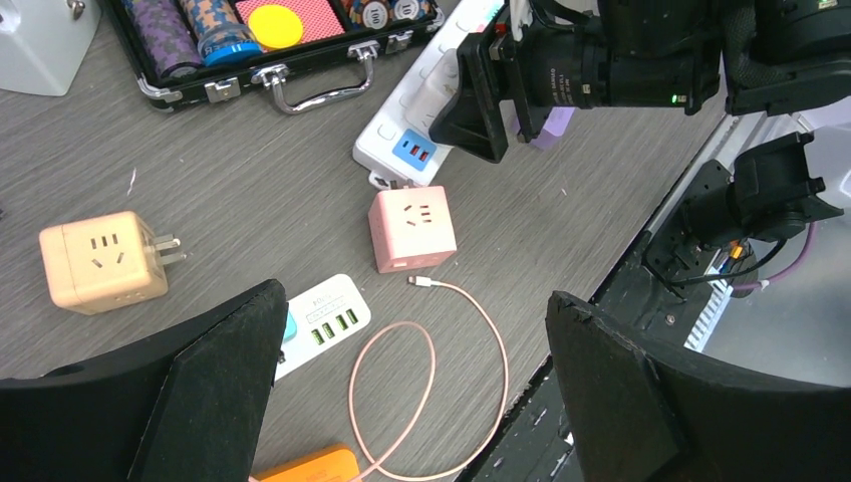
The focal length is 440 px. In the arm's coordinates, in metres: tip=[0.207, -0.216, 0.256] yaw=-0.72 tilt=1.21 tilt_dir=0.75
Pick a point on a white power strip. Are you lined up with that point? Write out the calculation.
White power strip: pixel (329, 310)
Where the gripper would land if it went straight down: (344, 350)
Gap right in the image ≈ -0.017 m
Gap up in the image ≈ 0.029 m
Image right, in the arm's axes = (cos(yaw), sin(yaw)) = (cos(-0.72), sin(-0.72)) = (0.752, -0.659)
Image up, in the arm's axes = (-sin(yaw), cos(yaw)) = (0.659, 0.752)
Move = gap right · image right + gap up · image up = -0.017 · (0.752, -0.659) + 0.029 · (0.659, 0.752) = (0.006, 0.033) m
New position = tip + move = (0.207, -0.216) + (0.006, 0.033) = (0.213, -0.183) m
Length of the move = √(0.006² + 0.033²) = 0.034 m
Lined up (within 0.02 m)? 0.034 ≥ 0.02, so no
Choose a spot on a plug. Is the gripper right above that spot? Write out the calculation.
Plug: pixel (104, 260)
Where the gripper would land if it went straight down: (344, 350)
Gap right in the image ≈ -0.171 m
Gap up in the image ≈ 0.051 m
Image right, in the arm's axes = (cos(yaw), sin(yaw)) = (cos(-0.72), sin(-0.72)) = (0.752, -0.659)
Image up, in the arm's axes = (-sin(yaw), cos(yaw)) = (0.659, 0.752)
Move = gap right · image right + gap up · image up = -0.171 · (0.752, -0.659) + 0.051 · (0.659, 0.752) = (-0.095, 0.151) m
New position = tip + move = (0.207, -0.216) + (-0.095, 0.151) = (0.112, -0.065) m
Length of the move = √((-0.095)² + 0.151²) = 0.178 m
Lined up (within 0.02 m)? 0.178 ≥ 0.02, so no
